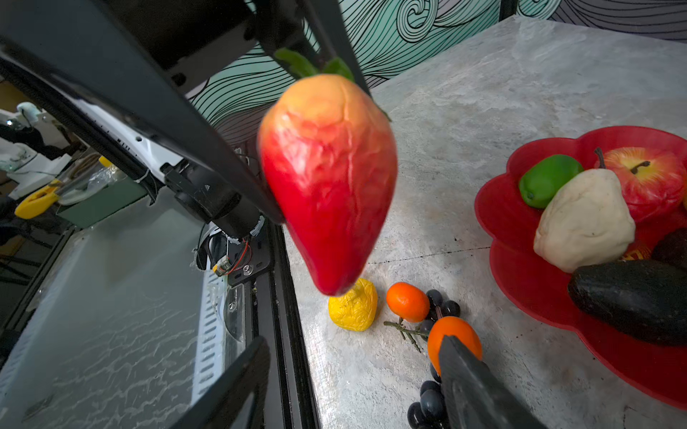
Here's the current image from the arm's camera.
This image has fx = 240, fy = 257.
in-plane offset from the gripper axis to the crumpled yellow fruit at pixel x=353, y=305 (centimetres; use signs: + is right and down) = 0.2, 10.2
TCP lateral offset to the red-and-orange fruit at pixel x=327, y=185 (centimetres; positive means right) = -0.7
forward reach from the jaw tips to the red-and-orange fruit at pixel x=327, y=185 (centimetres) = 0.6
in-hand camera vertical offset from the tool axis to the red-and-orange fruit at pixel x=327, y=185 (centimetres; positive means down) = -6.2
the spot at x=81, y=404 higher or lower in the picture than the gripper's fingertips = lower
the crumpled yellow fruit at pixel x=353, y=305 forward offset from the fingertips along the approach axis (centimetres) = 11.6
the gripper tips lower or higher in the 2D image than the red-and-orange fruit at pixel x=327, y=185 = lower
